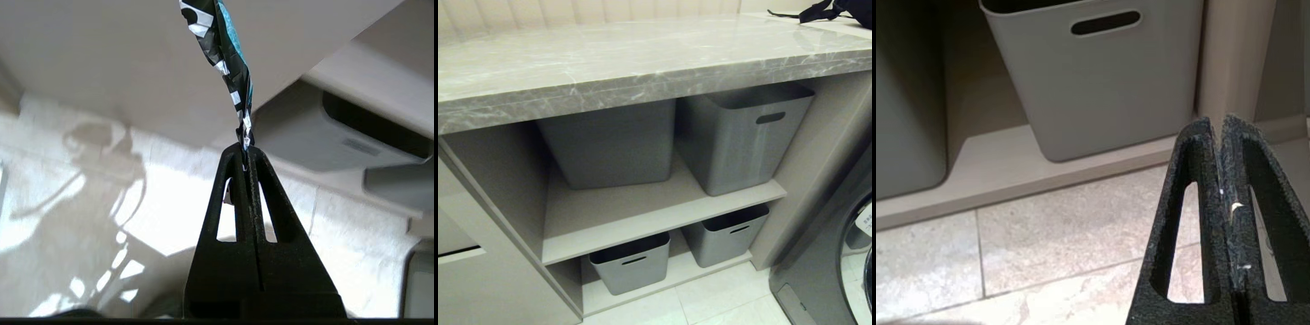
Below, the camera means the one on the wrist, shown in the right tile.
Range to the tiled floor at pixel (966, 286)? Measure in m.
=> The tiled floor at pixel (966, 286) sits about 0.771 meters away.
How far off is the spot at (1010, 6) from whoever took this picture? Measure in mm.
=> Depth: 767 millimeters.
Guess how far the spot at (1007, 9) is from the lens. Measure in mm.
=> It's roughly 741 millimeters from the lens.
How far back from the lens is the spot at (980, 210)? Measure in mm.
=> Its depth is about 832 millimeters.
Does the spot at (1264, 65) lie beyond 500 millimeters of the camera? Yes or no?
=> Yes
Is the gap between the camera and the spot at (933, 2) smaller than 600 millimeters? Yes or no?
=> No
